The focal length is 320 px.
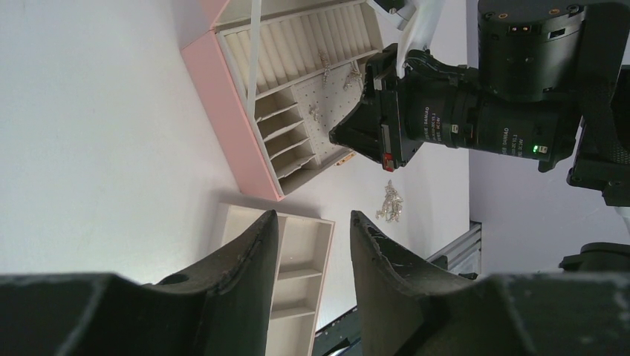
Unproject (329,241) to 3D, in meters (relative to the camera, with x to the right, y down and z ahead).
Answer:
(0.018, 0.088, 0.452)

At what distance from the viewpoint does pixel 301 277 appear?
422 mm

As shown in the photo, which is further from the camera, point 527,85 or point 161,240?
point 161,240

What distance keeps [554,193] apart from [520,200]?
75 millimetres

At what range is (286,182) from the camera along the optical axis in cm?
34.5

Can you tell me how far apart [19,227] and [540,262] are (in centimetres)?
98.2

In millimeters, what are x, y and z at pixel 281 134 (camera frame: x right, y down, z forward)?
(-38, -48, 340)

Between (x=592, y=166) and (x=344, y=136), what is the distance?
8.16 inches

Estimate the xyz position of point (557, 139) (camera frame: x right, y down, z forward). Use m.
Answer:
(0.158, -0.026, 0.208)

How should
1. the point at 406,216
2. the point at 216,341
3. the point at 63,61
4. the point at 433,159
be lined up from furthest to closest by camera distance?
the point at 433,159, the point at 406,216, the point at 63,61, the point at 216,341

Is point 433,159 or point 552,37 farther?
point 433,159

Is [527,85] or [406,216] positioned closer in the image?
[527,85]

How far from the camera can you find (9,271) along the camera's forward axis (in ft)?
0.833

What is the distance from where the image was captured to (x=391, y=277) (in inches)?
2.85

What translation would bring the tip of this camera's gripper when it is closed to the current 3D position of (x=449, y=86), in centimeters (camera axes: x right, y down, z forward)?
(10.3, -8.8, 9.2)

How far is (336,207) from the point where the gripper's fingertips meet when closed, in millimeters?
350

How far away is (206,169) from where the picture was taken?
0.357 metres

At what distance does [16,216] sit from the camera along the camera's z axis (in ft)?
0.835

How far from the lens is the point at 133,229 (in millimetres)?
311

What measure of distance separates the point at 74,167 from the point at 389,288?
0.313 metres

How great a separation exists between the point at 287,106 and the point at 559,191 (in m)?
0.722

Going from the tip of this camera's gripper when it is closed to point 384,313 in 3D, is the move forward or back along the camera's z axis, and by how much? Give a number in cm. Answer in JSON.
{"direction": "back", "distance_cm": 7.8}

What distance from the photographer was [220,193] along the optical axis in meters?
0.369

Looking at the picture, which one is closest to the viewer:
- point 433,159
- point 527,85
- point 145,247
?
point 527,85

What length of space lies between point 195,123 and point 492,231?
82.9 cm

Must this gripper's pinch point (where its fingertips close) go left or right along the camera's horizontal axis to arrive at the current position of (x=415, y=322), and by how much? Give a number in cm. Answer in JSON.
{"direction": "right", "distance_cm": 1.8}

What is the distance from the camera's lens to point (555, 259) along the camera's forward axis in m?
0.771
